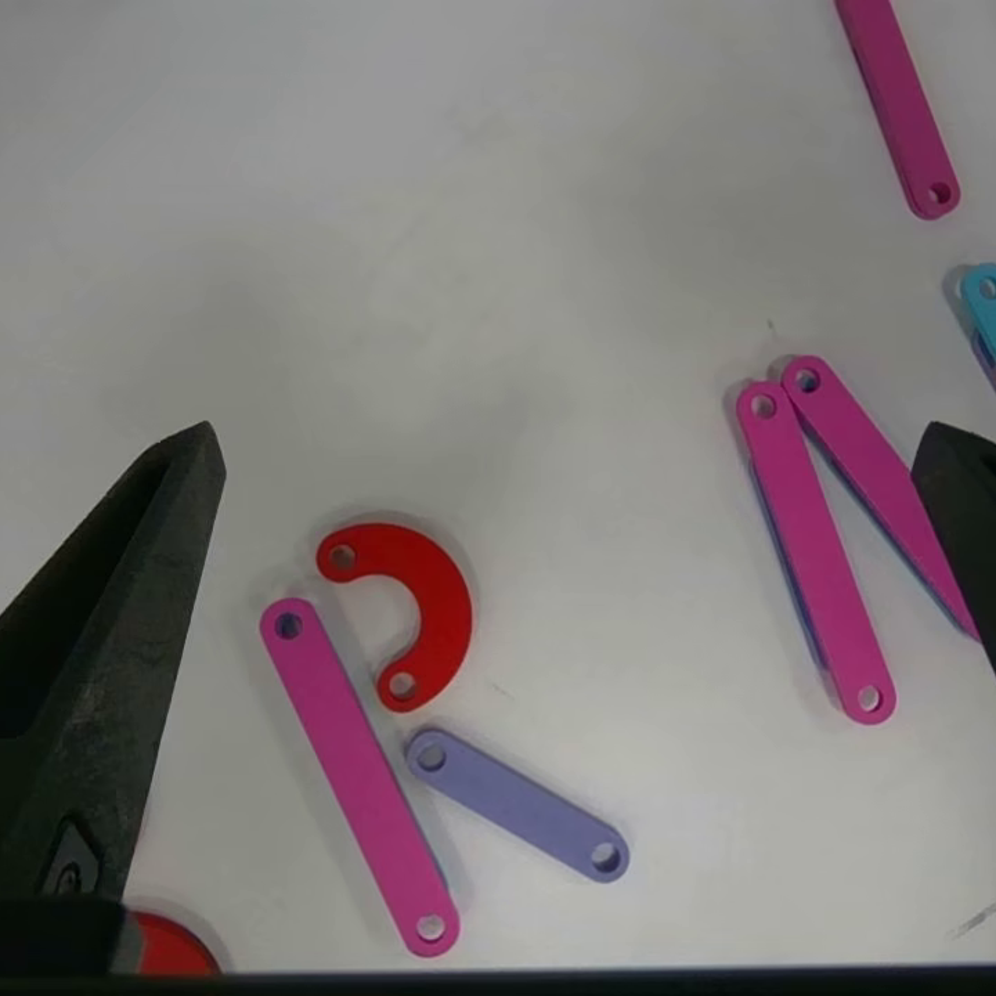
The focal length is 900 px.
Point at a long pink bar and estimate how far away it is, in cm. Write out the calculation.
Pixel: (807, 534)
Endpoints: (751, 384), (874, 722)
Span in pixels = sqrt((874 - 751)^2 + (722 - 384)^2) = 360 px
Real span: about 13.0 cm
Distance = focal length * real span / span in pixels = 900 * 13.0 / 360 = 32.5 cm
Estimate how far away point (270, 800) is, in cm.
31.2
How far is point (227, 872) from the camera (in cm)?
30.8
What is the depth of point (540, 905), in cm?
31.5
